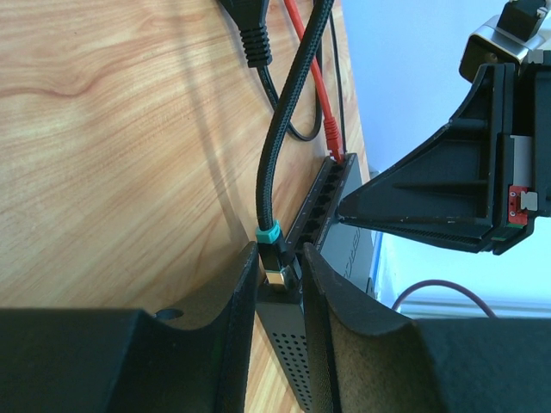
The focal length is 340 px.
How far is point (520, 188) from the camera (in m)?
0.162
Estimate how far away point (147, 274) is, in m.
0.104
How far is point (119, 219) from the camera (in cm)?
9.6
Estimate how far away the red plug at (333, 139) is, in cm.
25.3
